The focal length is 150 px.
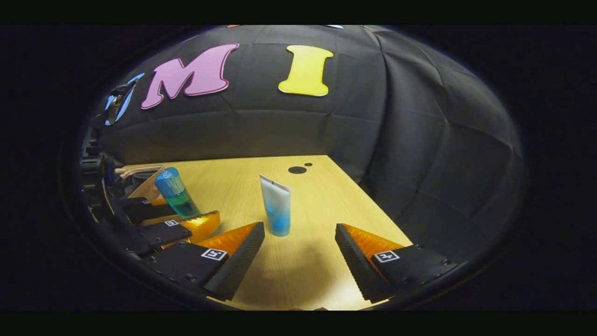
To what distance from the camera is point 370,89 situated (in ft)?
1.49

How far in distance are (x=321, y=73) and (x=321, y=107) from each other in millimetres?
146

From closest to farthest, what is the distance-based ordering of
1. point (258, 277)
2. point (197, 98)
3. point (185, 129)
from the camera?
point (258, 277)
point (197, 98)
point (185, 129)

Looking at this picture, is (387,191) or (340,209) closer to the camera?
(340,209)

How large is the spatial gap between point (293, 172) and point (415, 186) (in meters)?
0.50

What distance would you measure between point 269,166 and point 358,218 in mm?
327

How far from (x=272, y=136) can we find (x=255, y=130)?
0.214 ft

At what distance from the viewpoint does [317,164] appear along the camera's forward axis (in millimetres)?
507

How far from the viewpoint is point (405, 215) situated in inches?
19.84

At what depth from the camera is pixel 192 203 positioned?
0.591 feet

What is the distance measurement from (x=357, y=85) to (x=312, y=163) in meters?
0.39

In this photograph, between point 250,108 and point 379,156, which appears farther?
point 379,156

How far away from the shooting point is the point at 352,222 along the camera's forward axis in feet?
0.82

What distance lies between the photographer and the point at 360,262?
0.242ft

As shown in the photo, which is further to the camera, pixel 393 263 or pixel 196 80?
pixel 196 80

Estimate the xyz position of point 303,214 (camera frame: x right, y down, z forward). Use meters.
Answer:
(0.008, 0.094, 0.272)

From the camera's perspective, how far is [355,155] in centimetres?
60.9

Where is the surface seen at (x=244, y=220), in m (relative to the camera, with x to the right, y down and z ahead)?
(-0.100, 0.102, 0.245)

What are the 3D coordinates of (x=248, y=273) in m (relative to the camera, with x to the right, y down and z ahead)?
(-0.068, 0.155, 0.145)

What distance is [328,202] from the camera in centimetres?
31.0

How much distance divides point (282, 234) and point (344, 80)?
55.8 centimetres

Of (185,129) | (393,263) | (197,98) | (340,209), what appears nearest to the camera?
(393,263)

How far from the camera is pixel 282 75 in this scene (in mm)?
370
